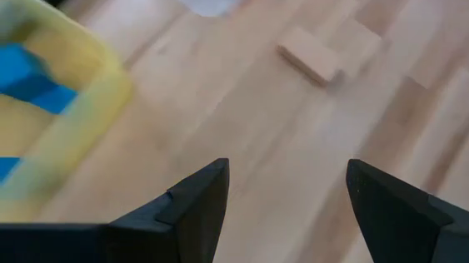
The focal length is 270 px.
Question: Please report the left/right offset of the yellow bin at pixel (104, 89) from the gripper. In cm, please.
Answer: It comes to 13.6 centimetres to the left.

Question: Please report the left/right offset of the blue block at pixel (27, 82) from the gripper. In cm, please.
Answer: It comes to 20.0 centimetres to the left.

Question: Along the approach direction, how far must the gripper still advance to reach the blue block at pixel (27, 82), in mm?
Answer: Still 112 millimetres.

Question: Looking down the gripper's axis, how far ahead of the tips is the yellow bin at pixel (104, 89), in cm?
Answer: Looks like 10.5 centimetres.

